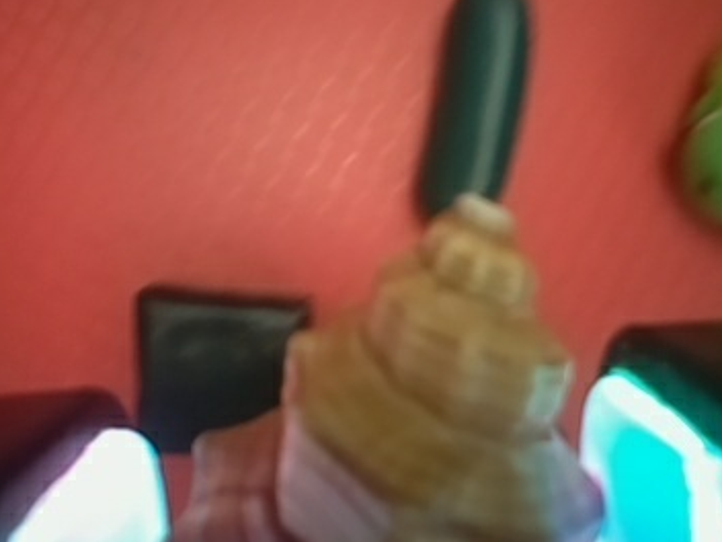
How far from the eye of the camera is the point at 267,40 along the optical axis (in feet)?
0.619

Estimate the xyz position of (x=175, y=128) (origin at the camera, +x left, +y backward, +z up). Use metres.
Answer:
(0.053, -0.190, 0.040)

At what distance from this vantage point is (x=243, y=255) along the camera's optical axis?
0.195m

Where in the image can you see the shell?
(425,452)

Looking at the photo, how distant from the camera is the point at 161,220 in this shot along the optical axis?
0.631 ft

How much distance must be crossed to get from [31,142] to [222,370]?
0.277ft

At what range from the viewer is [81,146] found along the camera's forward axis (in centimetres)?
18.8

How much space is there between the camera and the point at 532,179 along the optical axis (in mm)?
199

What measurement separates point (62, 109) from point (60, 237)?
3.6 cm

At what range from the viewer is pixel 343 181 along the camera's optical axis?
0.195m

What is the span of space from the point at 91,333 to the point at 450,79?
0.124 m

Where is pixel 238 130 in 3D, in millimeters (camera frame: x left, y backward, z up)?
(35, -191, 40)

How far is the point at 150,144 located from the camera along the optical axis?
190mm

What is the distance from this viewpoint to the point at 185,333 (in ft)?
0.581

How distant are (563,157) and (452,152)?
0.133ft
